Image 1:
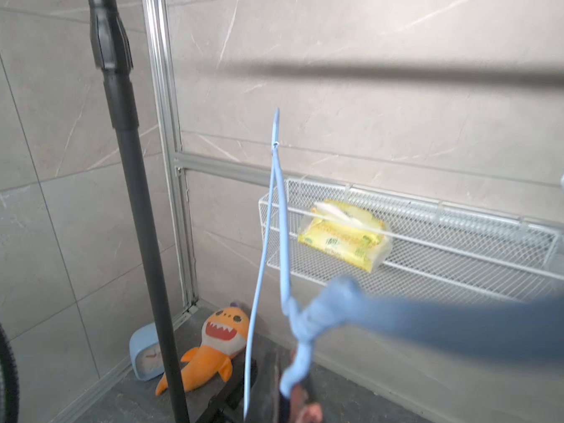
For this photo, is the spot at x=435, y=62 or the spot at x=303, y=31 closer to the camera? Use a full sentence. Comparing how far the spot at x=435, y=62 and the spot at x=303, y=31 are from the camera, the nearer is the spot at x=435, y=62.
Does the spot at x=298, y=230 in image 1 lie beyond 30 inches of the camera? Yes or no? no
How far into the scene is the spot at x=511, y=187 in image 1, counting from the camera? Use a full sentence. The depth of the spot at x=511, y=187 in image 1 is 16.0 inches.
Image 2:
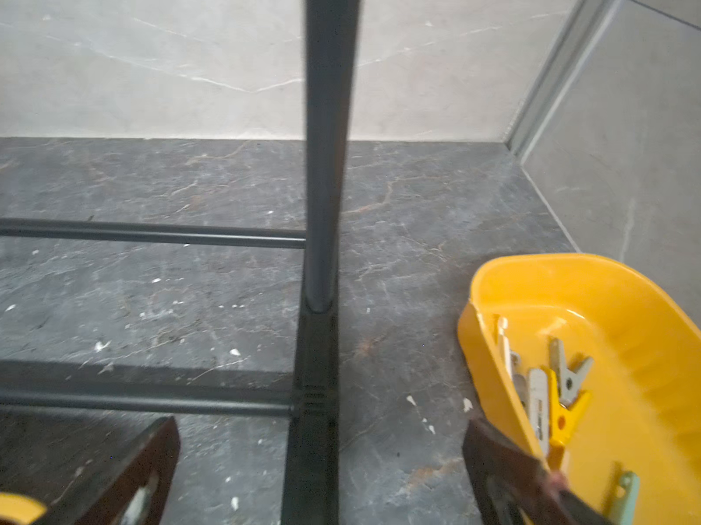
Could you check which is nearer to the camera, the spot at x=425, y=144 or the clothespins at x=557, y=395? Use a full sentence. Of the two, the spot at x=425, y=144 and the clothespins at x=557, y=395, the one nearest the camera is the clothespins at x=557, y=395.
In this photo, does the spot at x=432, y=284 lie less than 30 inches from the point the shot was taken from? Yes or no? yes
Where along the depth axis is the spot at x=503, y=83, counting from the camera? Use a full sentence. The image puts the spot at x=503, y=83 at a depth of 18.3 inches.
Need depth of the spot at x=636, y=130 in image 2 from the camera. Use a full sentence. The distance between the lens and the spot at x=636, y=130 in image 2 is 15.0 inches.
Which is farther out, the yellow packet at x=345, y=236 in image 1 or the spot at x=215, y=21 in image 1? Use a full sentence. Comparing the spot at x=215, y=21 in image 1 and the yellow packet at x=345, y=236 in image 1, the more distant object is the spot at x=215, y=21 in image 1.
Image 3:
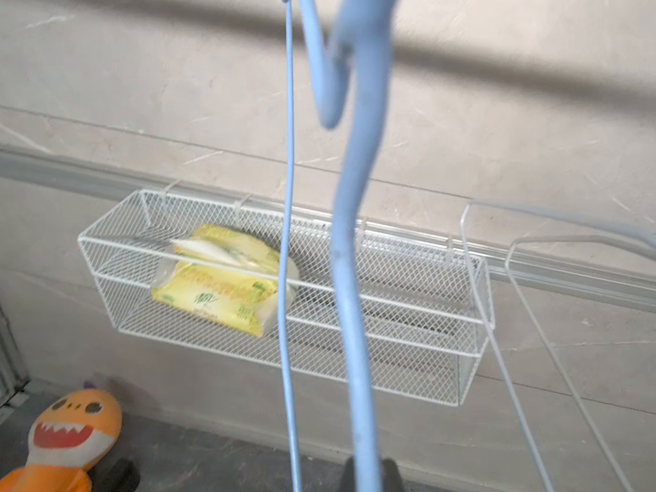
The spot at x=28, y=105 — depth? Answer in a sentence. The camera's distance to the spot at x=28, y=105 comes out to 21.2 inches.
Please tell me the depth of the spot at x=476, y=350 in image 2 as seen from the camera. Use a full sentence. The camera is separated from the spot at x=476, y=350 in image 2 by 9.8 inches.
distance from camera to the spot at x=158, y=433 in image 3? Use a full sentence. From where the picture was taken, the spot at x=158, y=433 in image 3 is about 27.8 inches away.
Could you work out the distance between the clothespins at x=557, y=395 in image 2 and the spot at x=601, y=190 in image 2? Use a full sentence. The distance separating the clothespins at x=557, y=395 in image 2 and the spot at x=601, y=190 in image 2 is roughly 11.7 inches.
